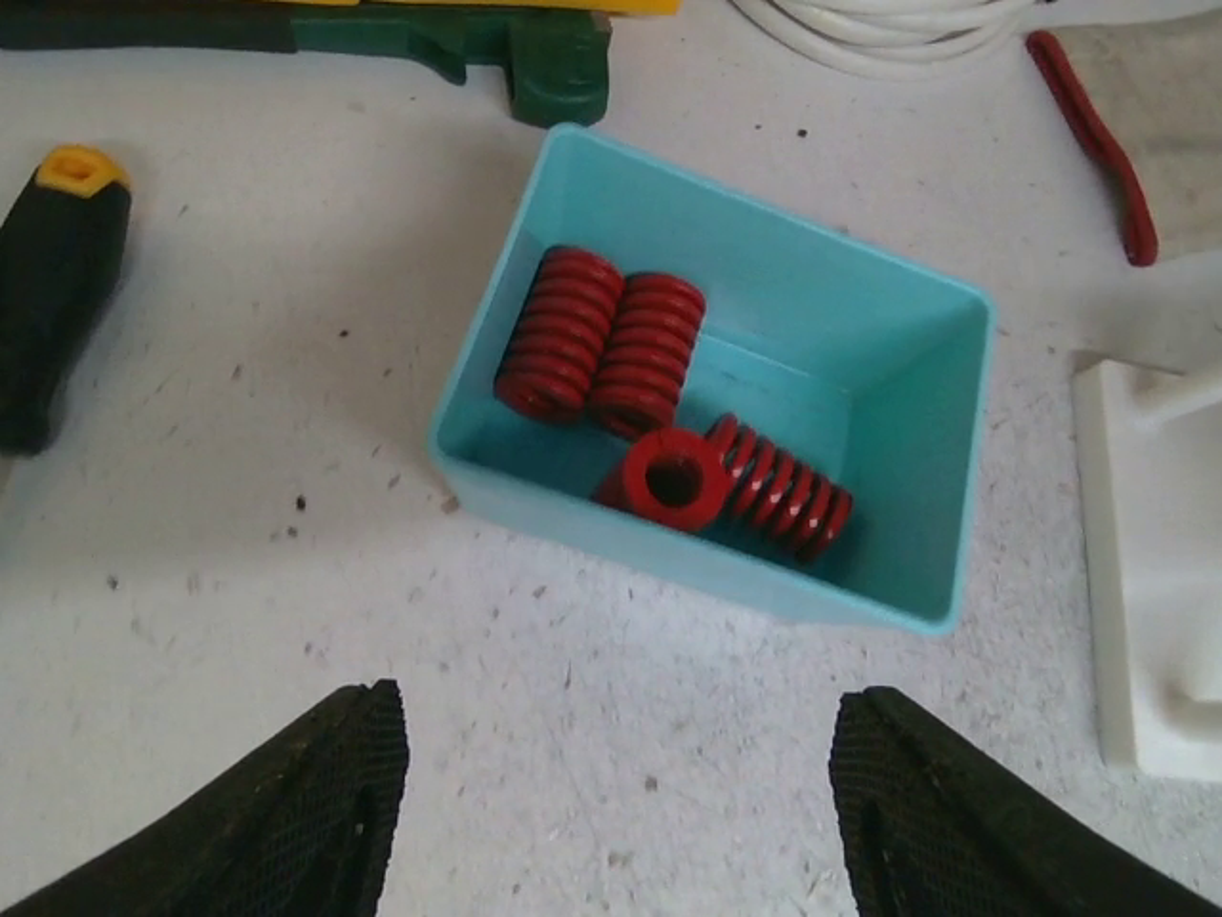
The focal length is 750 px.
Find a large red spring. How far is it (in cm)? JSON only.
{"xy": [548, 363], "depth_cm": 22.7}
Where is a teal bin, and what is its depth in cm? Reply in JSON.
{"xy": [850, 352], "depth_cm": 26.1}
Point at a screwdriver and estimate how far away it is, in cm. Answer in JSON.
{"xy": [65, 224], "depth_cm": 21.5}
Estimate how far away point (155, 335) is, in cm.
23.7
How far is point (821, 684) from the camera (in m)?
0.25
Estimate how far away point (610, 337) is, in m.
0.24
